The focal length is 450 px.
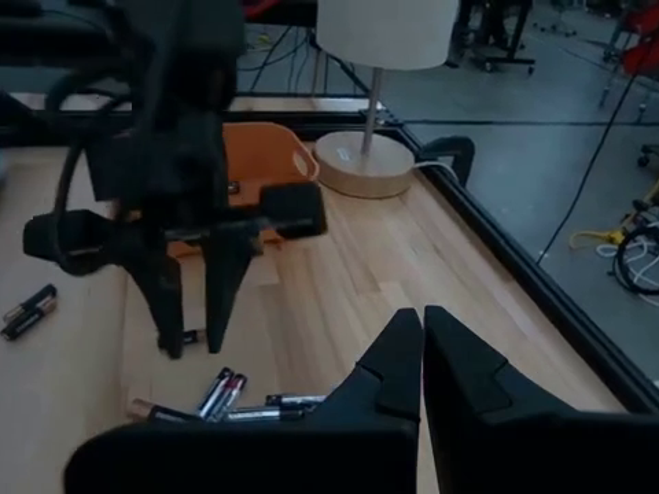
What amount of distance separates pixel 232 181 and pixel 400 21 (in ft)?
0.872

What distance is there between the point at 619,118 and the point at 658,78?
379 mm

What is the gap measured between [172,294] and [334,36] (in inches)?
13.07

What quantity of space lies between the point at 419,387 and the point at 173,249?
41.1 centimetres

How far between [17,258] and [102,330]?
0.428 feet

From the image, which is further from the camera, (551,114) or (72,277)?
(551,114)

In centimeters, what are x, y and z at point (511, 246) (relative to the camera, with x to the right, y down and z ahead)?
(21.0, -0.1, 49.9)

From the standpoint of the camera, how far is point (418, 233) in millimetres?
529

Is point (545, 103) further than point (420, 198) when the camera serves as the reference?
Yes

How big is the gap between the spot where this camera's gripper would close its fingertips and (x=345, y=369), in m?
0.269

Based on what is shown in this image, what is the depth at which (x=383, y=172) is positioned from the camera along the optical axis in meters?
0.575

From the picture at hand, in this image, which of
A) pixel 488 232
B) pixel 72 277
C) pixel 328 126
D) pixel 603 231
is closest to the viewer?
pixel 72 277

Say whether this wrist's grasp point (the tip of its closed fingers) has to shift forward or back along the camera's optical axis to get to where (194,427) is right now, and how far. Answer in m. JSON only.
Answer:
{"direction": "back", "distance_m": 0.071}

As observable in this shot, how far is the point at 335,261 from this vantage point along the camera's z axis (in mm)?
475

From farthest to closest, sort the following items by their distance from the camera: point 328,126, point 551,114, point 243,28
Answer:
1. point 551,114
2. point 328,126
3. point 243,28

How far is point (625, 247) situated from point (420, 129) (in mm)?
1531

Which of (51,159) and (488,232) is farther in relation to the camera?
(51,159)

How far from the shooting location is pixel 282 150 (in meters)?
0.541

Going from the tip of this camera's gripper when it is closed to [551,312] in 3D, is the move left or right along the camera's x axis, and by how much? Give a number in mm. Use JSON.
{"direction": "right", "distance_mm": 204}

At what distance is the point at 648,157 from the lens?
2.865 m

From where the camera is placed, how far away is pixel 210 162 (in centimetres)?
26.9

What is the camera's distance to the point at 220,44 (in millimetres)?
249

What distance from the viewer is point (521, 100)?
3.668 meters

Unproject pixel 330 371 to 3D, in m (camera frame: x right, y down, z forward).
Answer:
(0.001, 0.101, 0.362)

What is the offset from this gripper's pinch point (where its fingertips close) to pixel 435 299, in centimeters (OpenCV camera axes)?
(8.8, 3.4, 33.4)

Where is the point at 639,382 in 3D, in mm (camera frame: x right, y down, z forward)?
(265, 116, 357)

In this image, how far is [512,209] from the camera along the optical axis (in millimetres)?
2261
